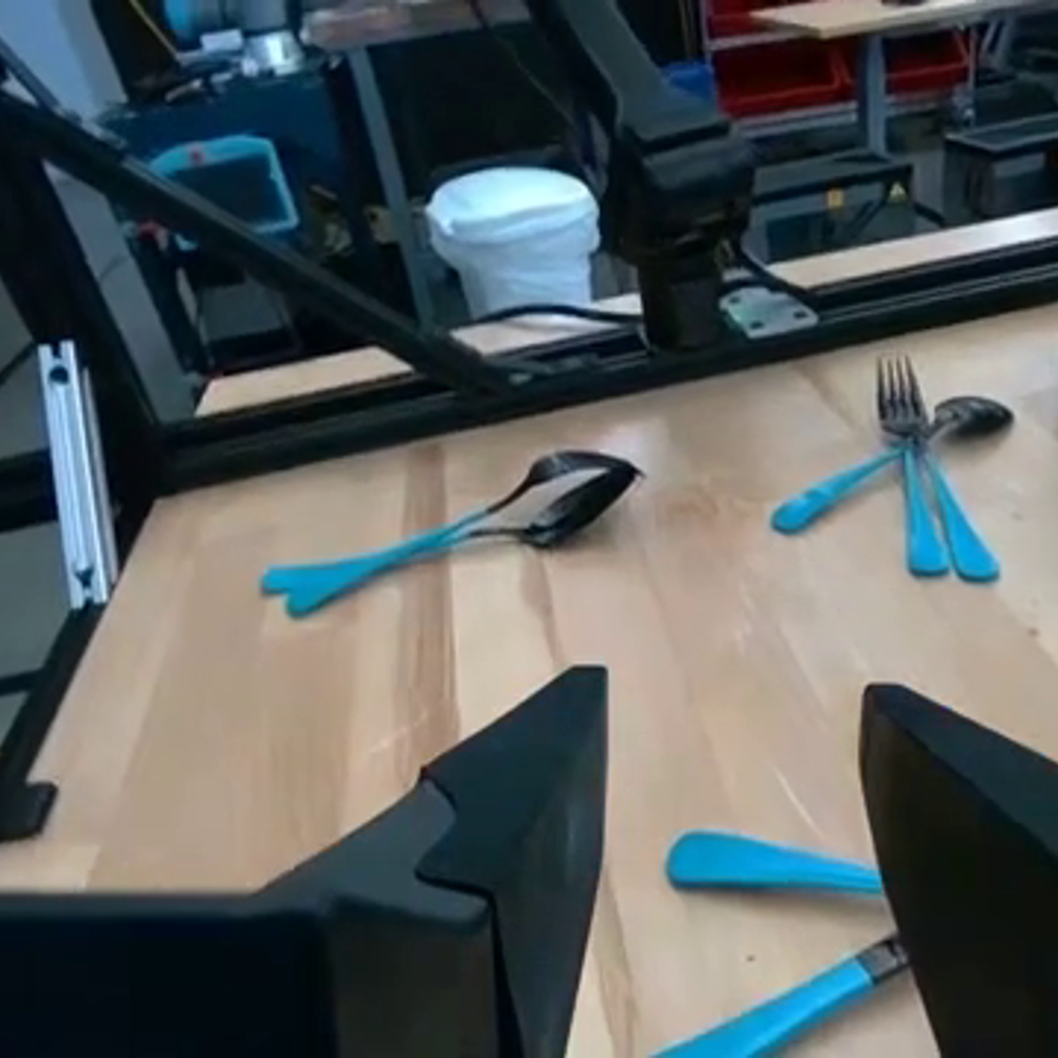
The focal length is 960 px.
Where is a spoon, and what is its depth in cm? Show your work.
Pixel: (315, 583)
Opposite edges: (287, 608), (634, 465)
Size in pixels = √((634 - 287)² + (608 - 465)²) = 375 px
True size ≈ 18.8 cm
Depth = focal length · true size / size in pixels = 960 · 18.8 / 375 = 48.1 cm
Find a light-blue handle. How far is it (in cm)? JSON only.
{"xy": [818, 498], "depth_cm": 48.1}
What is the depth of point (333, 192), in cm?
236.1
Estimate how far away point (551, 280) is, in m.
1.88
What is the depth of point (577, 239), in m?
1.84
